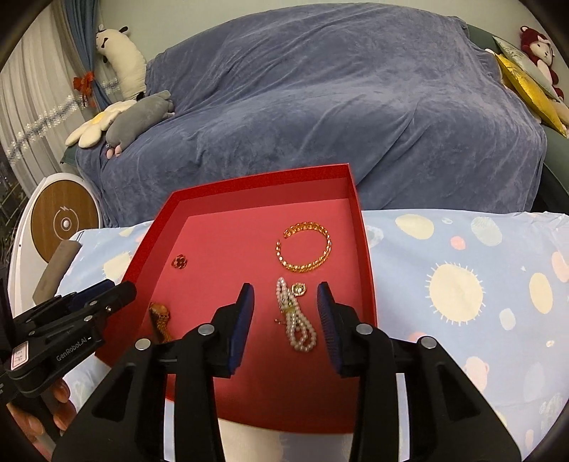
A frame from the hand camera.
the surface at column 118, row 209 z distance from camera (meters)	0.91
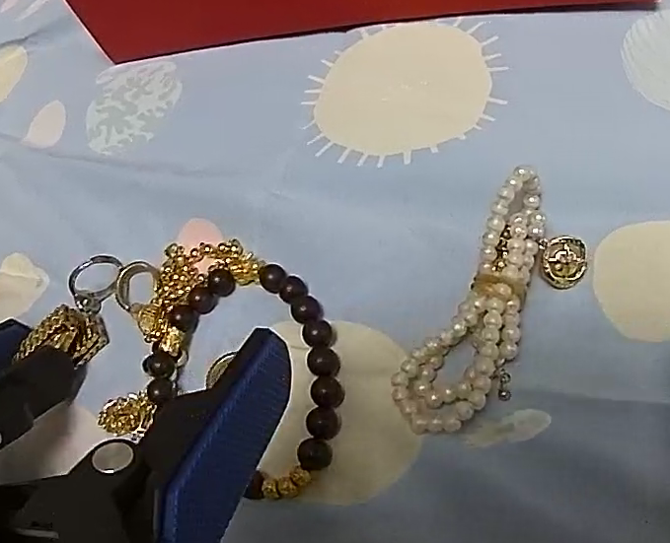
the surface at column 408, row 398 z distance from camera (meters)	0.14
